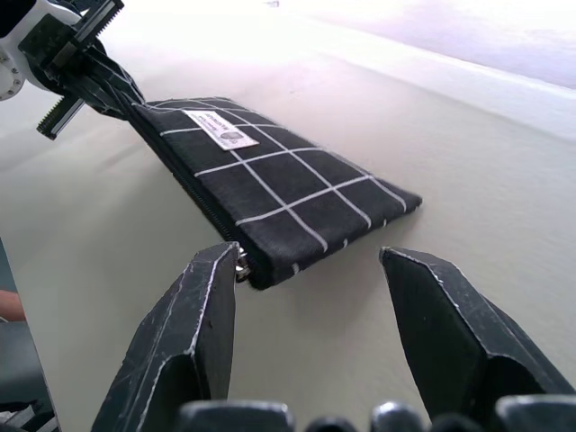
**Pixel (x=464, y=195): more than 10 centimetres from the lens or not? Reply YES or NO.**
YES

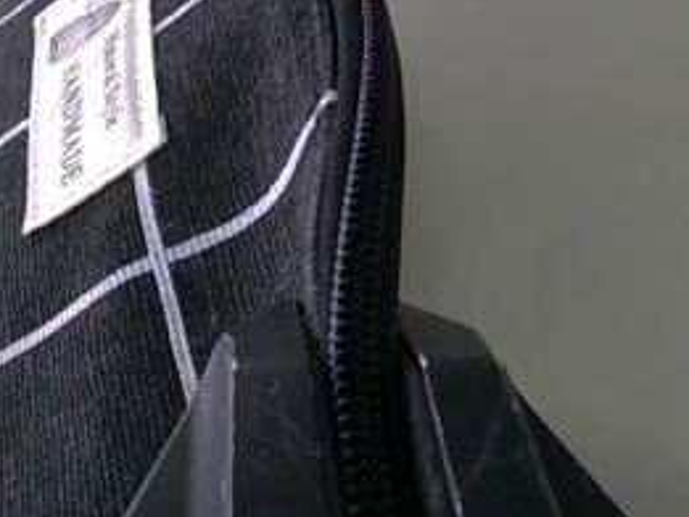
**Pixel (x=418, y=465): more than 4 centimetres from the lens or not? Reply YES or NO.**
YES

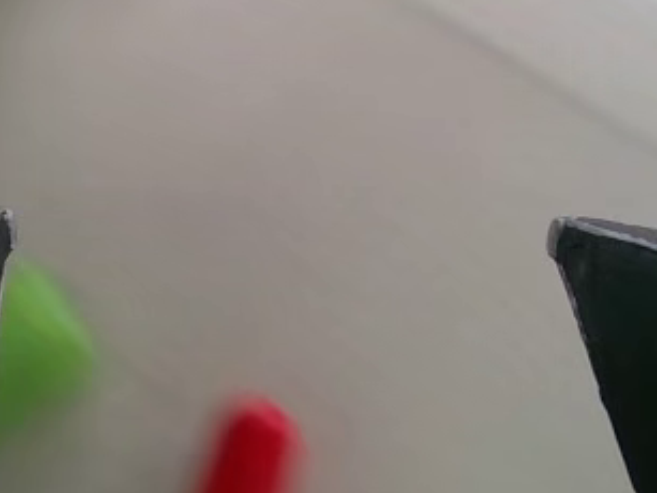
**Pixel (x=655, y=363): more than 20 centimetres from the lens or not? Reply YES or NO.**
NO

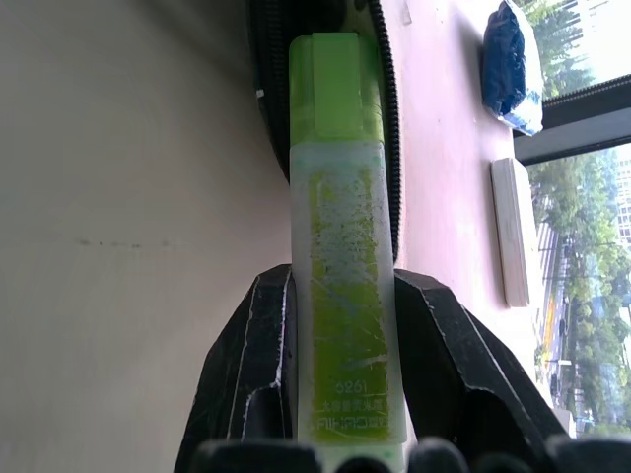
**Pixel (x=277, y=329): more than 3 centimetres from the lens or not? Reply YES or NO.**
YES

